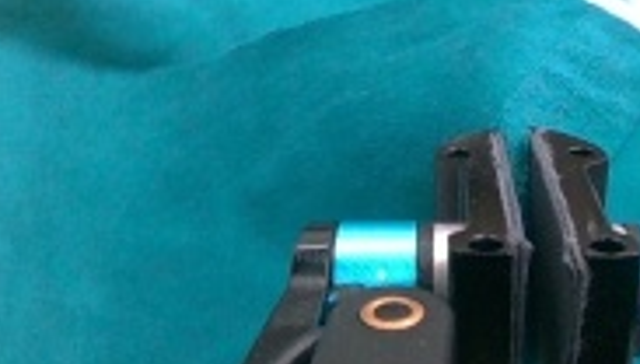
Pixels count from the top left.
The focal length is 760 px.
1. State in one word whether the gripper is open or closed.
Closed
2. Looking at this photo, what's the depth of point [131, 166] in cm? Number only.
22.3
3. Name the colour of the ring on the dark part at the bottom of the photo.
Copper or orange
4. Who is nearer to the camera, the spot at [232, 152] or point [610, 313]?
point [610, 313]
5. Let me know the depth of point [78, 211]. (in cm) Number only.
21.7
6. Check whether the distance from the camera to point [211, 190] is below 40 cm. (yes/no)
Yes
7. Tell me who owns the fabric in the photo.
Can't tell from the photo
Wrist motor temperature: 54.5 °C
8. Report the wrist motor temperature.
54.5 °C
